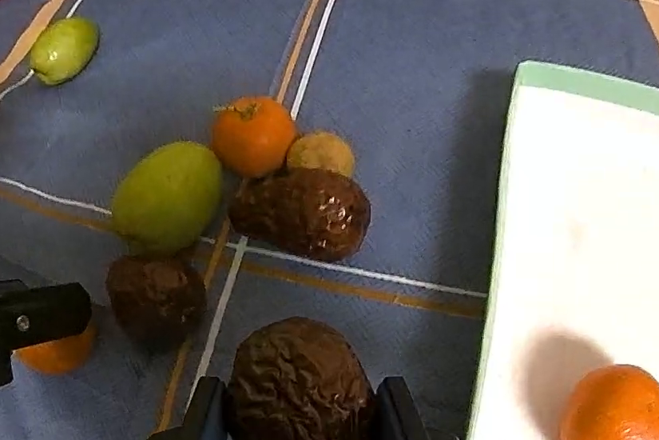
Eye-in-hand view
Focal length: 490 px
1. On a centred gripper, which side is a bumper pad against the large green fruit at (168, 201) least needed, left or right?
Right
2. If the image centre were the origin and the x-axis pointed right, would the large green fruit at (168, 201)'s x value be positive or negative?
Negative
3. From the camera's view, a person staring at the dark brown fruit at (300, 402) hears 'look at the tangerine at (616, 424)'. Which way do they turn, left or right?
Right
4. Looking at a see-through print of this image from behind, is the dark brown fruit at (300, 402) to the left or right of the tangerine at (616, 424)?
Right
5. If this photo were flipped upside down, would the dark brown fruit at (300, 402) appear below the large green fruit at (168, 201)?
No
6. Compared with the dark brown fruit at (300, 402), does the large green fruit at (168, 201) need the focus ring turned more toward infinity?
Yes
